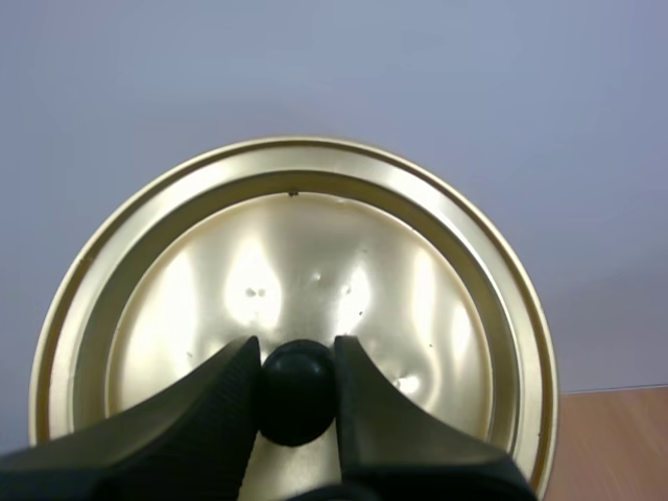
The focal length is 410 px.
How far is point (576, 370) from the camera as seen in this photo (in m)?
0.475

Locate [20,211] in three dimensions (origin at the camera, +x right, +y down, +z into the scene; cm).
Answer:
(-24.8, -3.0, 31.1)

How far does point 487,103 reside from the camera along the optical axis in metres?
0.282

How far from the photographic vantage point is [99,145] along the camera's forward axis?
0.300 metres

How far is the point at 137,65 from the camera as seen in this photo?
0.291m

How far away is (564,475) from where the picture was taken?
451mm

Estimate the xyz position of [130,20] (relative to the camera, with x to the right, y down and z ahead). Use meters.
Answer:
(-0.151, -0.165, 0.289)

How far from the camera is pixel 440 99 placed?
285 millimetres

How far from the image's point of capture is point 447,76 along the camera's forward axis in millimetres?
282

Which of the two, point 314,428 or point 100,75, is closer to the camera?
point 314,428

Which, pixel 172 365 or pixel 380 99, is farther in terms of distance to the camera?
pixel 380 99

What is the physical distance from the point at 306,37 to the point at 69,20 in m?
0.173

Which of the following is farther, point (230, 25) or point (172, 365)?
point (230, 25)

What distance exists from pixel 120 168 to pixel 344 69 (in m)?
0.183

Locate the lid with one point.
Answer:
[304,271]

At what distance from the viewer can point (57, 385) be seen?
0.433ft

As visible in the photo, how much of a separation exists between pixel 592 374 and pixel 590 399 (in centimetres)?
4.9

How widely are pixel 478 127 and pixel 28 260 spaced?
36.3cm
